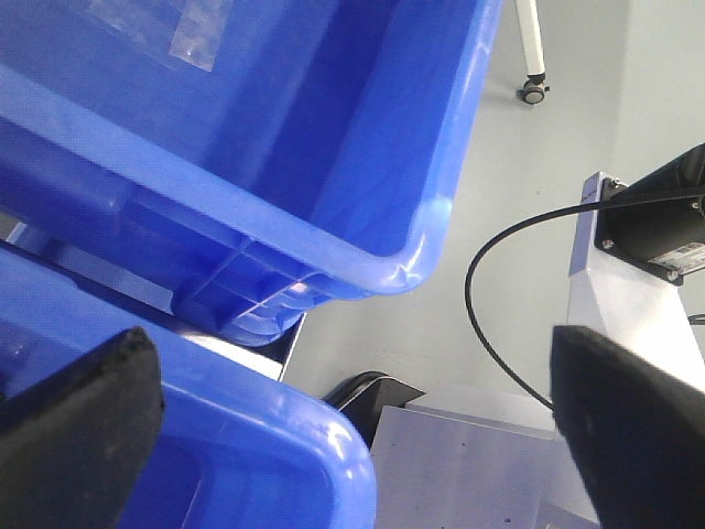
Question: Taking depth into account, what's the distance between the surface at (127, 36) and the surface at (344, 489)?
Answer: They're about 32.1 centimeters apart.

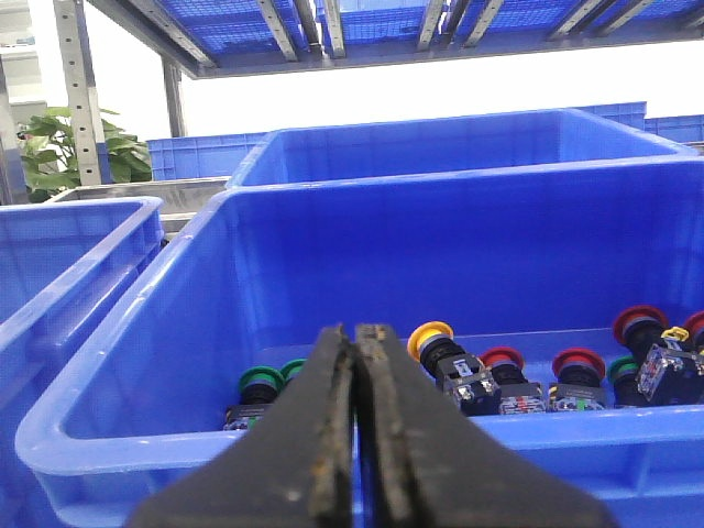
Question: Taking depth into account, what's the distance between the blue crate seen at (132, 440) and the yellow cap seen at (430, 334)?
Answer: They're about 28.8 centimeters apart.

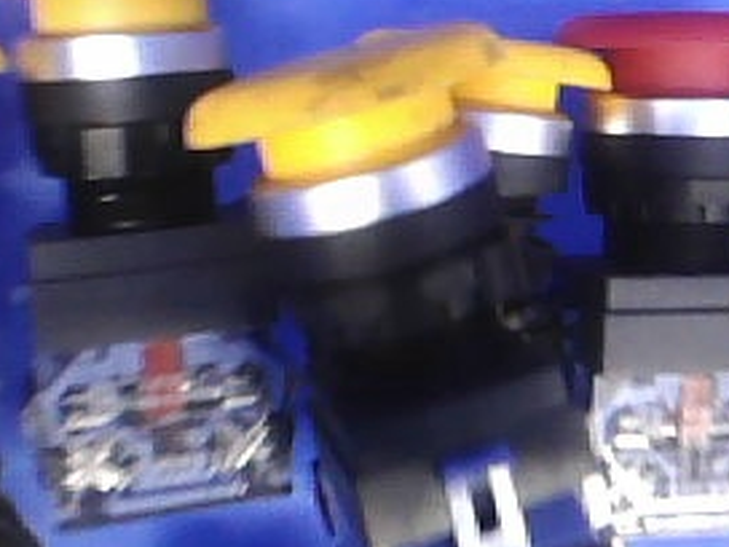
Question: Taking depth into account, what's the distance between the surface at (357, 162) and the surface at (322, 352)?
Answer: They're about 2.4 centimeters apart.

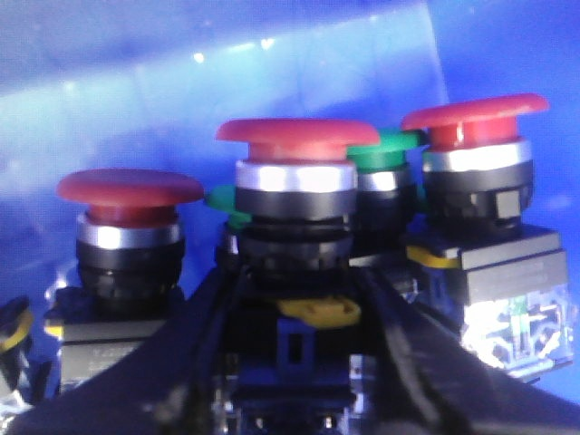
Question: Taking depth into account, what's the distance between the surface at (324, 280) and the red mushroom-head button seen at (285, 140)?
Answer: They're about 3.5 centimeters apart.

